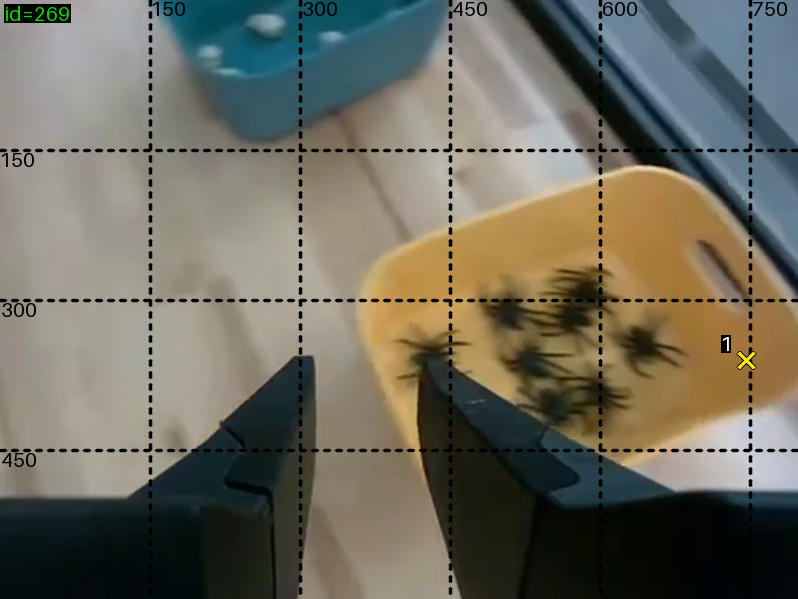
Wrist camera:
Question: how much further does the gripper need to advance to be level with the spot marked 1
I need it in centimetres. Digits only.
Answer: 9.4

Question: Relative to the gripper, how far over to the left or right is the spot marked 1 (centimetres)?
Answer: right 15.6

